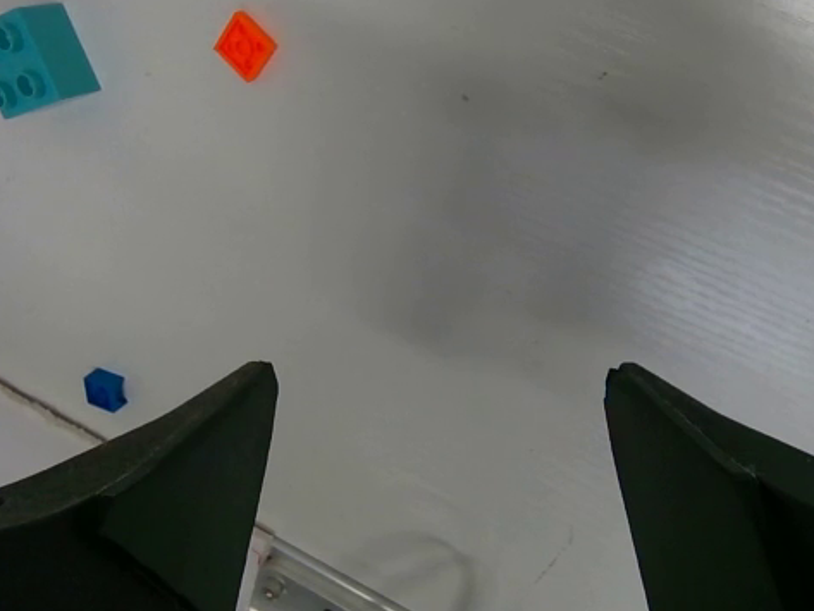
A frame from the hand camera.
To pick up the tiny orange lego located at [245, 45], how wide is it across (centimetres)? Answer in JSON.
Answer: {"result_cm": 1.7}
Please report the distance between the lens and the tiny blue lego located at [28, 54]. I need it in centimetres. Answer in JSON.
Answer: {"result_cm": 22.8}
